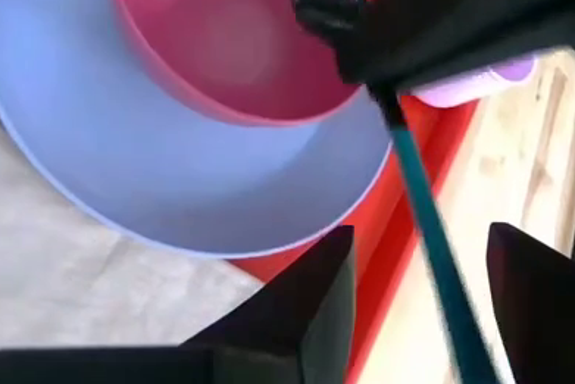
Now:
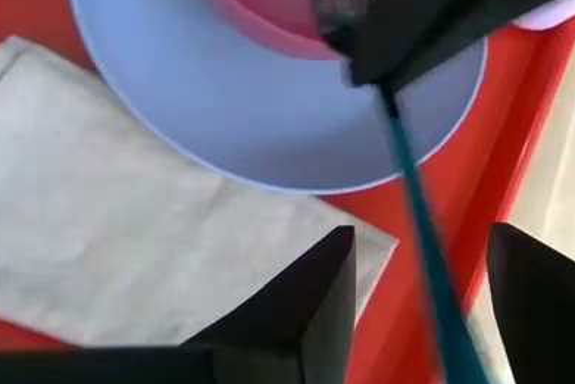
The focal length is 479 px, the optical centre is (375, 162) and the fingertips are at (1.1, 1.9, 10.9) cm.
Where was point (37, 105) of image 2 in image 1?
out of view
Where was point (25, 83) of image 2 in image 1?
out of view
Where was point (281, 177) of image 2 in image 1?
[181, 238]
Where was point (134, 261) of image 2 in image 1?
[9, 323]
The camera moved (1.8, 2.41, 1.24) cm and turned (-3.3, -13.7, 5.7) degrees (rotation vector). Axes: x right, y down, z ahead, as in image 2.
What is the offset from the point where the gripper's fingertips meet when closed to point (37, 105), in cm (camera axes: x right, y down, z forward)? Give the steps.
Same point in image 1: out of view, so can't triangulate
Depth ≈ 23.6 cm
Right of the camera ≈ -16.9 cm
Down from the camera ≈ -2.8 cm
From the fingertips = (right, down, depth) − fingertips = (-16.9, -2.8, 23.6) − (1.1, 1.9, 10.9) = (-18.0, -4.7, 12.7) cm
Would closing now pinch that exact spot? no
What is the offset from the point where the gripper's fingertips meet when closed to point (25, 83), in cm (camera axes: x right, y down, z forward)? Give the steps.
Same point in image 1: out of view, so can't triangulate
Depth ≈ 23.4 cm
Right of the camera ≈ -17.3 cm
Down from the camera ≈ -3.9 cm
From the fingertips = (right, down, depth) − fingertips = (-17.3, -3.9, 23.4) − (1.1, 1.9, 10.9) = (-18.4, -5.8, 12.5) cm
Would closing now pinch that exact spot? no
